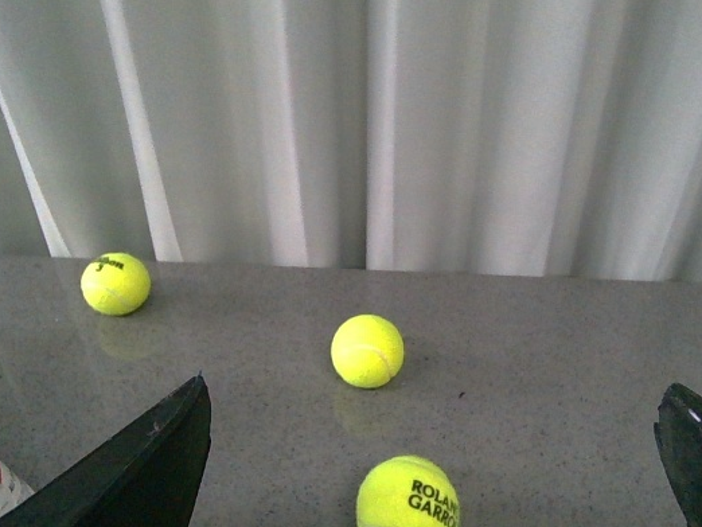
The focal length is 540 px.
The distance of the surface at (184, 54) from the surface at (517, 323) is about 18.5 inches.
The real-world distance between the surface at (67, 67) and the surface at (195, 194) is approximately 7.6 inches.
The camera sees the surface at (67, 67) at a depth of 24.6 inches.
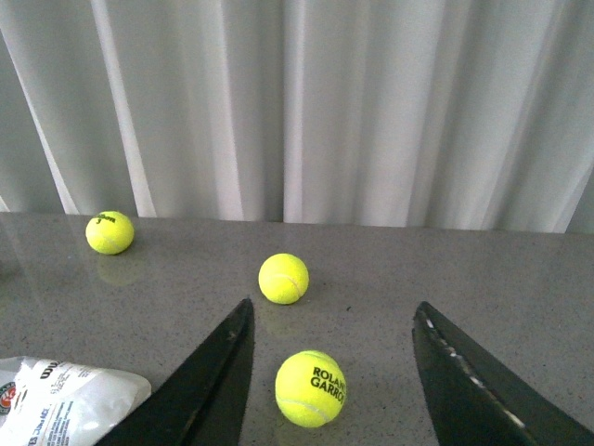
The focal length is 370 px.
The distance of the surface at (458, 401) from the surface at (472, 138) is about 25.0 inches.
The real-world distance between the surface at (6, 299) and the surface at (38, 323) is approximately 3.2 inches.
The camera sees the surface at (282, 370) at a depth of 13.7 inches.
